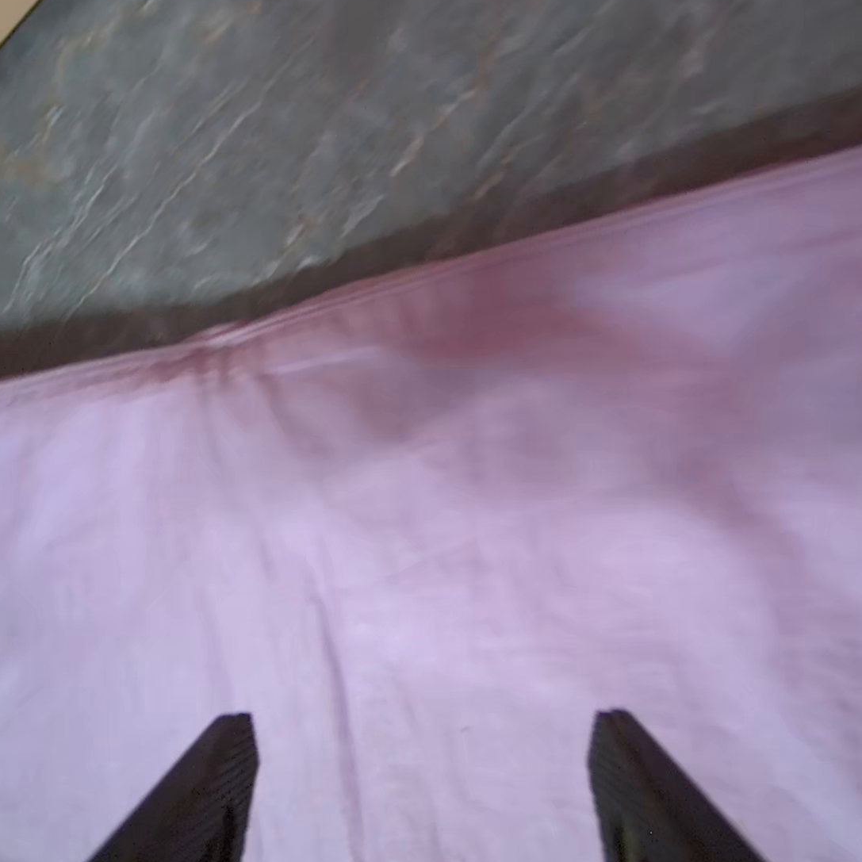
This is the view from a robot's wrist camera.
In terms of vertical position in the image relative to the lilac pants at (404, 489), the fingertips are further down.
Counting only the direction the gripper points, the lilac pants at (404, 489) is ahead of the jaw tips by 7 cm.
